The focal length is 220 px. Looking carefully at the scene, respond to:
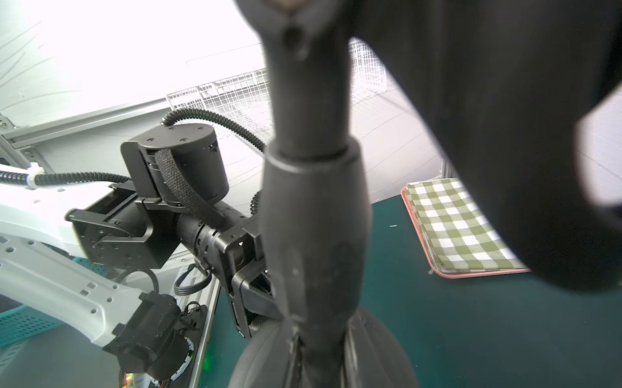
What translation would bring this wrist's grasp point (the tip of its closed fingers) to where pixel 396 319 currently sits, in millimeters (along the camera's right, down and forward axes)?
(145, 169, 302)

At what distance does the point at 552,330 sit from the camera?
0.334 meters

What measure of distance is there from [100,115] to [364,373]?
656 mm

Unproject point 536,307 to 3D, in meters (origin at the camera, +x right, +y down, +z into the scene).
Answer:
(0.368, 0.184, 0.363)

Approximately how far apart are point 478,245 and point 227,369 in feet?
1.776

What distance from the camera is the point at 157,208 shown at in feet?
0.645

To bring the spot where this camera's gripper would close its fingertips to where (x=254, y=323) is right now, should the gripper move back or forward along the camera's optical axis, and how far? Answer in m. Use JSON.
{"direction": "forward", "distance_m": 0.070}

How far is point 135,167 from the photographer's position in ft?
0.615

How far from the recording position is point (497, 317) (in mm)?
364

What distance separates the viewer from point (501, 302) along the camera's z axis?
0.380 m

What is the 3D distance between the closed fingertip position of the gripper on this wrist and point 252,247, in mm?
95

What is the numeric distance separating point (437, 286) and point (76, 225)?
526mm

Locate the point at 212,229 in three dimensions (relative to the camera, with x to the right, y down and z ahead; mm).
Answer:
(-92, 32, 191)

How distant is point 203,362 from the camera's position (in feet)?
1.338

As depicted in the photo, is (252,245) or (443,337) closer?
(252,245)

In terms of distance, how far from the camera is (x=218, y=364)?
403mm

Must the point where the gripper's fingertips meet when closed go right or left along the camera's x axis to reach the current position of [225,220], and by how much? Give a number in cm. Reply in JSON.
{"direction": "left", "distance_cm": 8.1}

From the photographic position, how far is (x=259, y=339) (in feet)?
0.250

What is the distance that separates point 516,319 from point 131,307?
60.2 cm

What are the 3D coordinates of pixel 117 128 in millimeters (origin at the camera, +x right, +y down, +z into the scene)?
(-448, -130, 488)

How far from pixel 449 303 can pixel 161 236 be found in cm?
46.1

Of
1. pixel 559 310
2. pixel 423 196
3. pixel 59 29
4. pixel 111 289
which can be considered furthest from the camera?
pixel 423 196

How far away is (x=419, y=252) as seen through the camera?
49.9 cm

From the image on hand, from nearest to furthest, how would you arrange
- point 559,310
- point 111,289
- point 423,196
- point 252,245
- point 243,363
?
point 243,363 → point 252,245 → point 111,289 → point 559,310 → point 423,196

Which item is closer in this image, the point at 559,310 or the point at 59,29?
the point at 559,310

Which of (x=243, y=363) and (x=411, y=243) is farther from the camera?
(x=411, y=243)

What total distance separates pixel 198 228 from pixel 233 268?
62 millimetres
